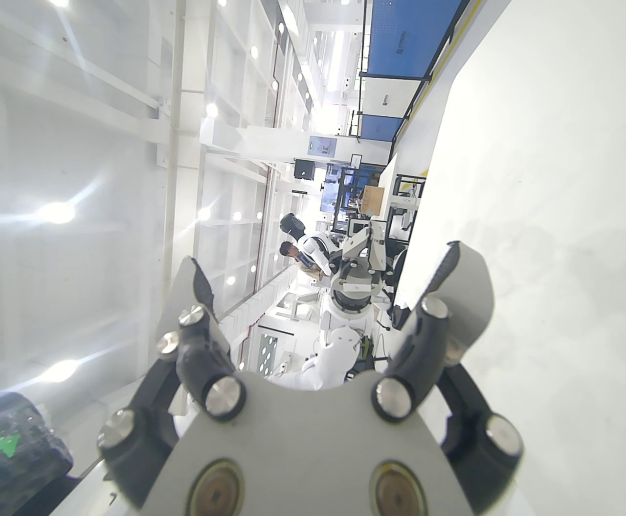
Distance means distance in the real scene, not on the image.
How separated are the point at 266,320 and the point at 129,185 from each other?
14.592 feet

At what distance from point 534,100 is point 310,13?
7.974 meters

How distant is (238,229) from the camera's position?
6.130m

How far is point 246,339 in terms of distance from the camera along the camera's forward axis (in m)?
6.392

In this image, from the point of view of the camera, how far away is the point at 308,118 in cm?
701.9

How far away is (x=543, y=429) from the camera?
0.588ft

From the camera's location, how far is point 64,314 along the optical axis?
309.3 cm

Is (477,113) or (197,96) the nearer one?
(477,113)

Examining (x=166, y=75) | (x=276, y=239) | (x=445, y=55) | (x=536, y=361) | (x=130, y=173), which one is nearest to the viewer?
(x=536, y=361)

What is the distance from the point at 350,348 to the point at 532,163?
1.268 ft

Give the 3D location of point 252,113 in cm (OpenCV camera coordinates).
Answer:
(-181.5, -375.5, 618.5)

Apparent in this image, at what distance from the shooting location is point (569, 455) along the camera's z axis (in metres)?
0.156

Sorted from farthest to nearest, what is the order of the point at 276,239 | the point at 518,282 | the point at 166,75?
the point at 276,239 > the point at 166,75 > the point at 518,282

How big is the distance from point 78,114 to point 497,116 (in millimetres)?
4255

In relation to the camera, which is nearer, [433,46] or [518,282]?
[518,282]

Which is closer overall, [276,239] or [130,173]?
[130,173]

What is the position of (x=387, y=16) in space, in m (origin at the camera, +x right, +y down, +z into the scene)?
(0.723, -2.386, 2.289)

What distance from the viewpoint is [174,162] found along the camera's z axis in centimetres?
430.2

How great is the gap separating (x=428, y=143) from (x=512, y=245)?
9.338 ft

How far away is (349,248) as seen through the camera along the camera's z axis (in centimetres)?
31.2

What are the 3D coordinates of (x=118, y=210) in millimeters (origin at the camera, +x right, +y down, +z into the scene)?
(-3209, -571, 3491)

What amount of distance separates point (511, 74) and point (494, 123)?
63mm

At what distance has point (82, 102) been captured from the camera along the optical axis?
2.685m
